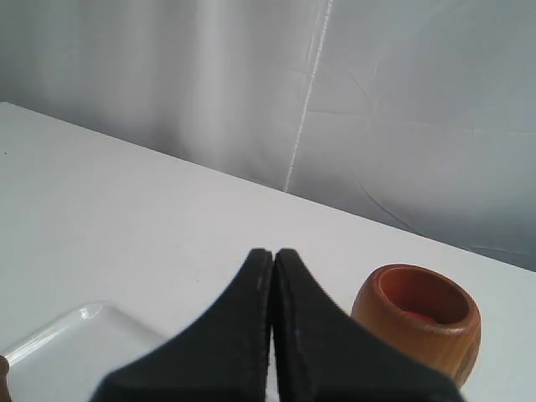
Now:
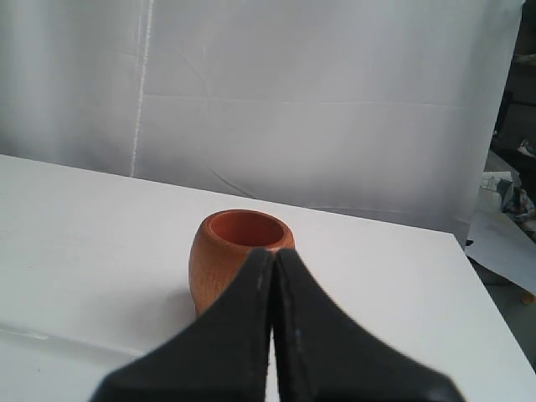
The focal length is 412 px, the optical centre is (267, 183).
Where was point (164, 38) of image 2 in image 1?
[334, 56]
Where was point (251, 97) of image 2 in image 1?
[422, 120]
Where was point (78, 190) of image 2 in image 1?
[238, 203]
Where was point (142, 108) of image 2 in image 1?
[304, 125]
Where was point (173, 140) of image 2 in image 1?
[330, 158]
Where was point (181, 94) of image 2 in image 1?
[344, 112]
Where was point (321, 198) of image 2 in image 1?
[495, 241]
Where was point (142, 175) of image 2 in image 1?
[296, 190]
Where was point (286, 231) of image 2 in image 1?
[472, 306]
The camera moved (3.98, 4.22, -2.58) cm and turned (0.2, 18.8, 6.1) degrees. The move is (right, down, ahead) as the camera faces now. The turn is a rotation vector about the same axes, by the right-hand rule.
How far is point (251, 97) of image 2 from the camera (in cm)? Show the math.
In image 1: (422, 120)
Lens distortion: small
Without the rotation = (422, 120) rotated by (-0.2, -18.8, -6.1) degrees = (273, 117)
Shift in x = 273 - 251 = 22 px
Pixels from centre = 273 - 267 = 6 px
Depth = (focal length * move right - pixels from centre * move ahead) / shift = (412 * 3.98 - 6 * (-2.58)) / 22 = (1639.76 - (-15.48)) / 22 = 1655.24 / 22 = 75.2 cm
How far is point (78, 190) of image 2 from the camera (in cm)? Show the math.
In image 1: (238, 203)
Lens distortion: small
Without the rotation = (238, 203) rotated by (-0.2, -18.8, -6.1) degrees = (97, 217)
Shift in y = 217 - 190 = 27 px
Pixels from centre = 217 - 183 = 34 px
Depth = (focal length * move down - pixels from centre * move ahead) / shift = (412 * 4.22 - 34 * (-2.58)) / 27 = (1738.64 - (-87.72)) / 27 = 1826.36 / 27 = 67.6 cm
